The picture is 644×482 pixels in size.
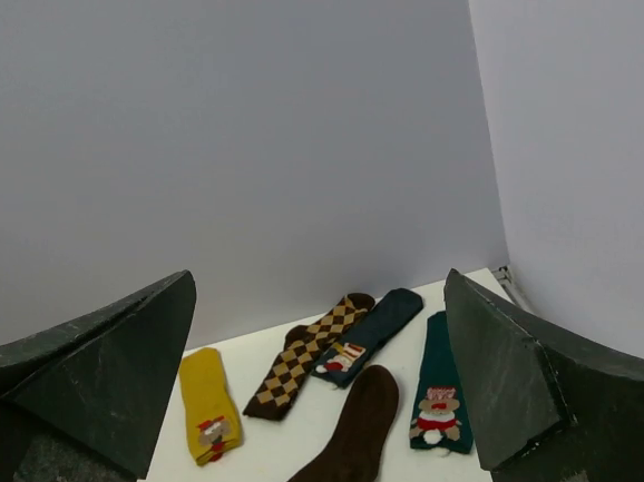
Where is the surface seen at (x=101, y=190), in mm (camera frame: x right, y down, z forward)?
(-385, -88, 770)

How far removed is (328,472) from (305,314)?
36.3cm

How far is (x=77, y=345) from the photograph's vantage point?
87 millimetres

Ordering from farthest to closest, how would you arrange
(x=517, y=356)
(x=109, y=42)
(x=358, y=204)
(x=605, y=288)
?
1. (x=358, y=204)
2. (x=109, y=42)
3. (x=605, y=288)
4. (x=517, y=356)

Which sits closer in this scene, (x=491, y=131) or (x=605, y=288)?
(x=605, y=288)

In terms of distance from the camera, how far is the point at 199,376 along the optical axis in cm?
82.5

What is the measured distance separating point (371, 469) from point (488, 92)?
0.575 m

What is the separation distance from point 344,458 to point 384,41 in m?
0.607

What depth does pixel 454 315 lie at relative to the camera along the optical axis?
0.138 m

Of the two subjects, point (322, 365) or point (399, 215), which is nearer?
point (322, 365)

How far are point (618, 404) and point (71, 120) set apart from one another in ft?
2.704

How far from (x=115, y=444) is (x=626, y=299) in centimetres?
50.7

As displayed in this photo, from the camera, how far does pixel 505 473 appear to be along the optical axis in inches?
3.84

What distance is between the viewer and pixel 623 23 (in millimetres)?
333

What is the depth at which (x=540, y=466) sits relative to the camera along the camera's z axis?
0.080 m

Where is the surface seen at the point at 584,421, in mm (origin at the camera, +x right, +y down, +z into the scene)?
(40, 27, 66)

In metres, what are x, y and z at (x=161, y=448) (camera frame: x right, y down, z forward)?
(-0.258, 0.332, 0.713)

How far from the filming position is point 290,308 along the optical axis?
35.17 inches

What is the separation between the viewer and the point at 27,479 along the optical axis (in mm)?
75

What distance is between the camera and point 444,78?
696 millimetres

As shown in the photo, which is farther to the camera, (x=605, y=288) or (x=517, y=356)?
(x=605, y=288)

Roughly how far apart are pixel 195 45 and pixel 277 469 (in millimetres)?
633

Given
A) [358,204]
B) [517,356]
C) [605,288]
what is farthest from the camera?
[358,204]
